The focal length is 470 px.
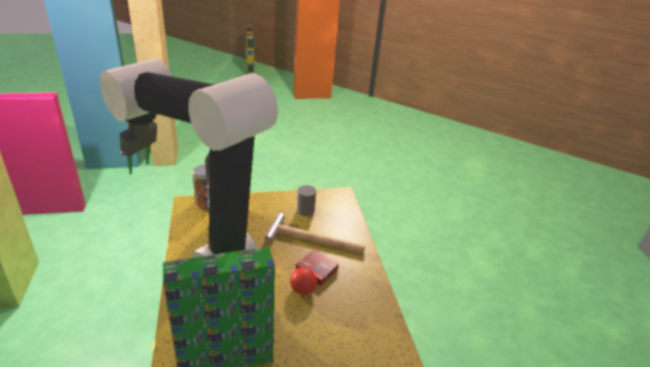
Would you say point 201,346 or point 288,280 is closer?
point 201,346

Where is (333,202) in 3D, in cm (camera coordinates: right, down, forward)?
(2.6, 6.2, 155.1)

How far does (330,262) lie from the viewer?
1.283m

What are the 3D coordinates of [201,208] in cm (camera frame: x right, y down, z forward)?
(-38.9, 7.8, 147.4)

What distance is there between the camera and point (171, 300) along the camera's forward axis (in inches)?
33.64

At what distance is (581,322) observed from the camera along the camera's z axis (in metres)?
2.273

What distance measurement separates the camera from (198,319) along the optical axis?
902 millimetres

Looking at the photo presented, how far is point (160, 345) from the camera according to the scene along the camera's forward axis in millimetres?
1059

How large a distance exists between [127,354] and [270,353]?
47.09 inches

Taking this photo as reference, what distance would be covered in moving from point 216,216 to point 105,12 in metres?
2.081

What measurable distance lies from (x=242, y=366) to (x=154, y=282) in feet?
4.593

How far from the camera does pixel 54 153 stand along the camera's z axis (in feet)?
7.919

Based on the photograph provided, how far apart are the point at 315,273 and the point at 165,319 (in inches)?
15.20

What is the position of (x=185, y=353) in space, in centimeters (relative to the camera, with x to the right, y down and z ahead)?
(-28.0, 34.2, 94.6)

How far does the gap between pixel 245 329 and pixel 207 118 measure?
1.449ft

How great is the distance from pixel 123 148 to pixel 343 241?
0.639 metres

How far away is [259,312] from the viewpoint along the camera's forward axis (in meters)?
0.943

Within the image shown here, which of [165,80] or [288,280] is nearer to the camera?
[165,80]

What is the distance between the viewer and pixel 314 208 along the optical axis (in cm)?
148.1

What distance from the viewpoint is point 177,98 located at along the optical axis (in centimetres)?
85.4
